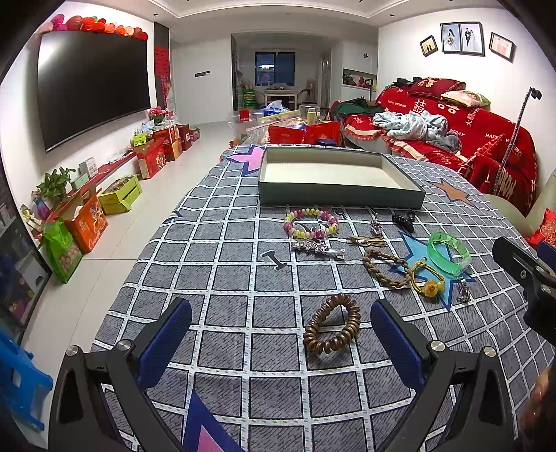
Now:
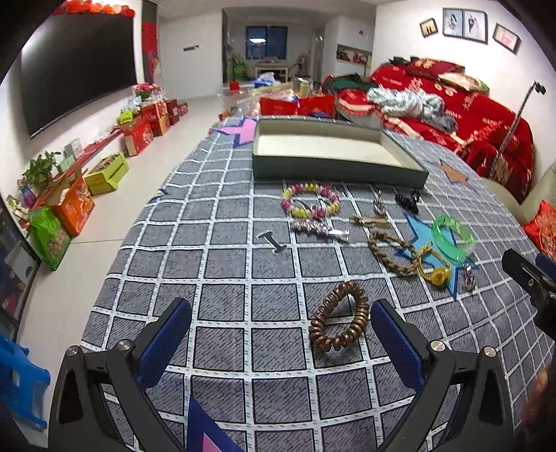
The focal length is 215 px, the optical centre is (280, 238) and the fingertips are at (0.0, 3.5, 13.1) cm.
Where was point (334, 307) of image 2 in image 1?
[327, 316]
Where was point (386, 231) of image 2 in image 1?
[381, 249]
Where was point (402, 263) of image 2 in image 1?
[396, 278]
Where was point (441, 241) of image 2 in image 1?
[435, 257]
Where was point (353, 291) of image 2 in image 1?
[345, 302]
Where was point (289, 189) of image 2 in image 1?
[291, 213]
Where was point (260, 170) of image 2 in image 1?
[265, 195]
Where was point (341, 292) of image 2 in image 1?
[333, 302]
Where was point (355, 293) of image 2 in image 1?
[347, 304]
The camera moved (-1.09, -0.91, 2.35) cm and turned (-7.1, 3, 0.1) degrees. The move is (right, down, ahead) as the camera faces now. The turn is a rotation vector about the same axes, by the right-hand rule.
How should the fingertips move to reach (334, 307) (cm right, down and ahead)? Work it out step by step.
Match in image 1: (327, 316)
Lens distortion: too large to triangulate
Depth by eye ≈ 15.4 cm
Right of the camera ≈ 4.1 cm
Down from the camera ≈ 5.2 cm
From the fingertips = (right, down, depth) - fingertips = (4.1, 5.2, 15.4) - (0.0, 3.5, 13.1) = (4.1, 1.7, 2.3) cm
If I closed now, would that point be between the fingertips? no
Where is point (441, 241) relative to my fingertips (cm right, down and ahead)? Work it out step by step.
Match in image 1: (435, 257)
Lens distortion: too large to triangulate
Depth by eye ≈ 21.1 cm
Right of the camera ≈ 19.8 cm
Down from the camera ≈ 0.4 cm
From the fingertips = (right, down, depth) - fingertips = (19.8, 0.4, 21.1) - (0.0, 3.5, 13.1) = (19.8, -3.1, 8.0) cm
If I closed now, would that point be between the fingertips? no
